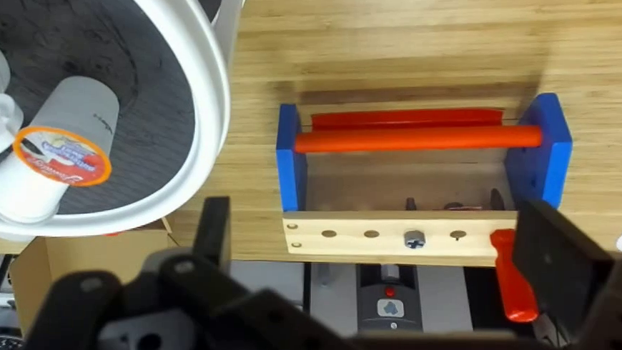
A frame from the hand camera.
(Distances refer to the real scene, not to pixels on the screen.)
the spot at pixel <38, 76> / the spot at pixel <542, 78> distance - 0.443 m
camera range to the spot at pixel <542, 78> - 0.517 m
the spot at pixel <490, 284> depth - 1.013 m
